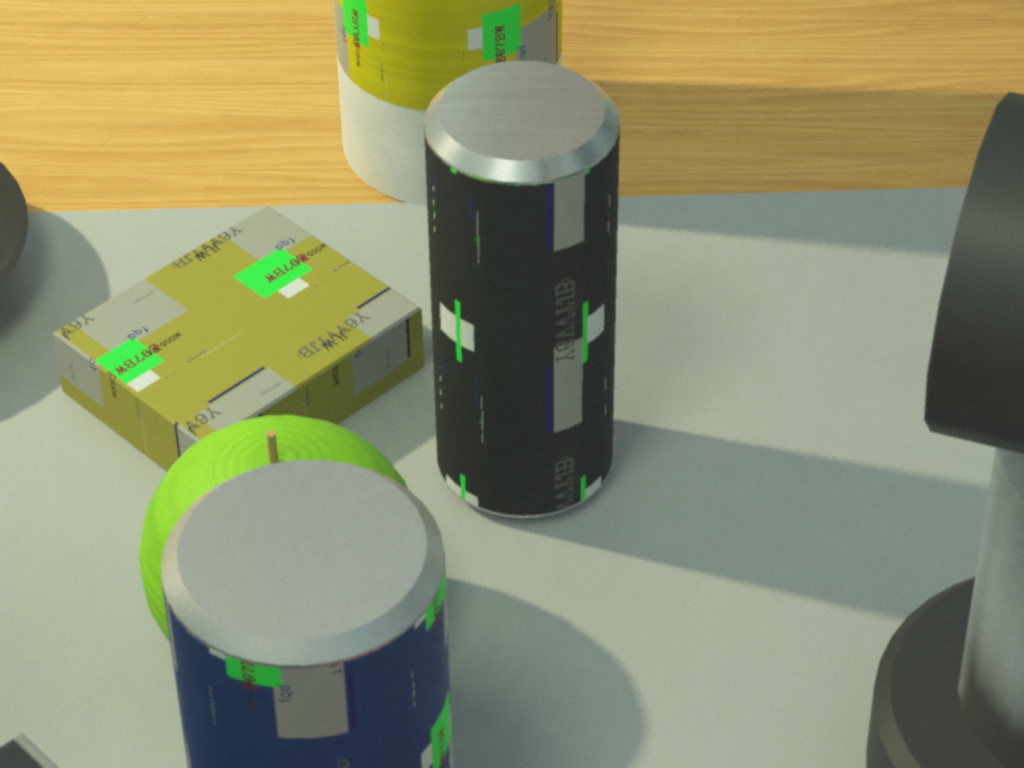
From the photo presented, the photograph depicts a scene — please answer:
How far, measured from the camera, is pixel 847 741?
29.27 inches

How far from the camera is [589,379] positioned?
0.78 metres

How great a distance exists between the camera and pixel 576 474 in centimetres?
79.7

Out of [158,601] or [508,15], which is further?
[508,15]

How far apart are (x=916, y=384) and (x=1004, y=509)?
0.20 metres

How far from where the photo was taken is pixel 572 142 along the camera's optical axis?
0.72 m

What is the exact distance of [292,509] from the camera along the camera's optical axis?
639mm

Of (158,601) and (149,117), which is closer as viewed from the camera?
(158,601)

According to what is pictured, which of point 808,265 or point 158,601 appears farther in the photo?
point 808,265

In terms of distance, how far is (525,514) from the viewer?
0.80 meters

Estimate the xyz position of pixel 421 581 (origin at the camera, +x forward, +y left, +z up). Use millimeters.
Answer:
(623, 21, -45)

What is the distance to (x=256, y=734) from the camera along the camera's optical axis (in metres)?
0.63

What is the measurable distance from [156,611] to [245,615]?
0.406 ft

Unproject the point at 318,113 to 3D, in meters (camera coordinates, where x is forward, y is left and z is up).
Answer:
(0.957, 0.068, 0.095)

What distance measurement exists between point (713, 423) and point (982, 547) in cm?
17.7

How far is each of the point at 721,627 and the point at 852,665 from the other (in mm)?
39

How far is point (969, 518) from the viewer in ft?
2.64
